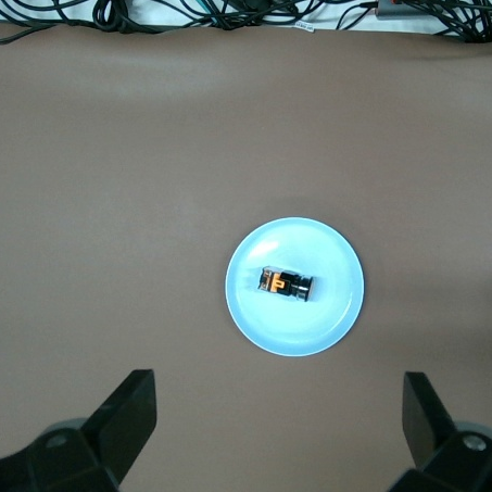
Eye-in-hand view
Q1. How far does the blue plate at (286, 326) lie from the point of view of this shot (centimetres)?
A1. 58

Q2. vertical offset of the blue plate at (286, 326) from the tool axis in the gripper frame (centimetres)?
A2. down by 10

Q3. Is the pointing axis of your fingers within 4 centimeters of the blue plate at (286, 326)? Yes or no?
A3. no

